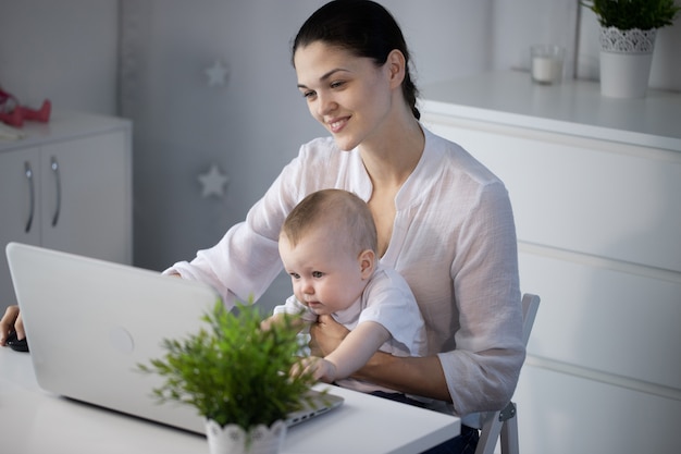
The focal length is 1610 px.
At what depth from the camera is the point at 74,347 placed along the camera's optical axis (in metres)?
2.20

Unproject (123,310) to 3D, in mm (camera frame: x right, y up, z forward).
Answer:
(-277, -107, 2060)

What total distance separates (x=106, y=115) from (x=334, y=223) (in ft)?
10.1

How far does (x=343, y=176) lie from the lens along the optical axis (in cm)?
317

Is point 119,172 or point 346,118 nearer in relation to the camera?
point 346,118

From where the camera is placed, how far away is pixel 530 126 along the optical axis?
392 cm

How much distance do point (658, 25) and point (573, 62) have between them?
0.47 m

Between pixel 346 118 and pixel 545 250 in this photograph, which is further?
pixel 545 250

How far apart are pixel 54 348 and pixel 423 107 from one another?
2018 millimetres

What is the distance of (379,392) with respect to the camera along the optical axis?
9.01ft

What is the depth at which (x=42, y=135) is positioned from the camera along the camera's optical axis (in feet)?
16.6

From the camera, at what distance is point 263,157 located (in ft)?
18.4

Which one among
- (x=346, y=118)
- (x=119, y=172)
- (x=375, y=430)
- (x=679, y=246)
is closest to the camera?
(x=375, y=430)

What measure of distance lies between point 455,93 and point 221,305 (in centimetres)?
243

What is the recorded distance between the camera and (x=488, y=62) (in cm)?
485

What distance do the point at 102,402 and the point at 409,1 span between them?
9.73ft

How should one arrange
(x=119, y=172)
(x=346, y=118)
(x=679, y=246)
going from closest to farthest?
1. (x=346, y=118)
2. (x=679, y=246)
3. (x=119, y=172)

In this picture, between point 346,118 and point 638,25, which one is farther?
point 638,25

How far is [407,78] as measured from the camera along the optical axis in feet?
10.3

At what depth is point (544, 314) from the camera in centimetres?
402

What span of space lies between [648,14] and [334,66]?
153 cm

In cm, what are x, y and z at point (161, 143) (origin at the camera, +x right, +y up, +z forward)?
(-66, 31, 595)

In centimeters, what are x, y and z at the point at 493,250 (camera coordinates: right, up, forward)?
(27, -4, 283)
